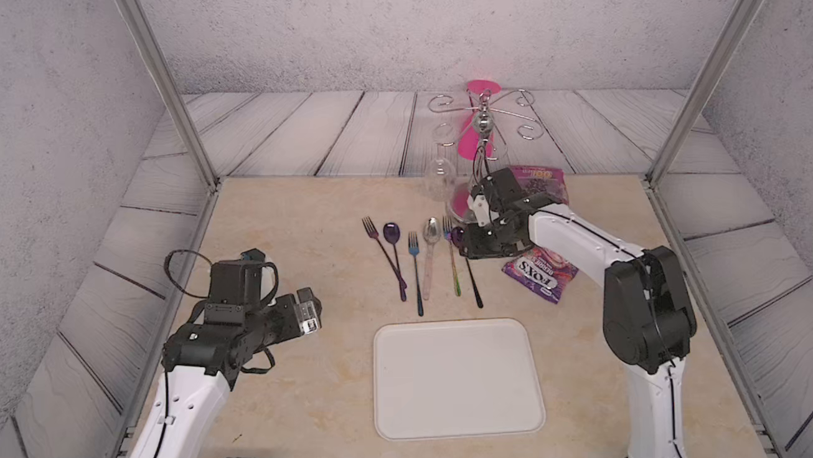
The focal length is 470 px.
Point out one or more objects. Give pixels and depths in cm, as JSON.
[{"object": "purple fork", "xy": [368, 225], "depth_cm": 112.9}, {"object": "purple spoon dark handle", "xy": [391, 231], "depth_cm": 110.9}]
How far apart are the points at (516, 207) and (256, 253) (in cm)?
41.5
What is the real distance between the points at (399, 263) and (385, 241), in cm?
6.8
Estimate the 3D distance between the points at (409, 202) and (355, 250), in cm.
19.4
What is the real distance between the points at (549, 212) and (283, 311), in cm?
42.2
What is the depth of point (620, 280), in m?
0.548
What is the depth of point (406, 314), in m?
0.985
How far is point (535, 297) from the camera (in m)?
1.014
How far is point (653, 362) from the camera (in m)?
0.577
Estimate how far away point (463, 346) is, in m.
0.928
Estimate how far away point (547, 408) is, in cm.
85.0
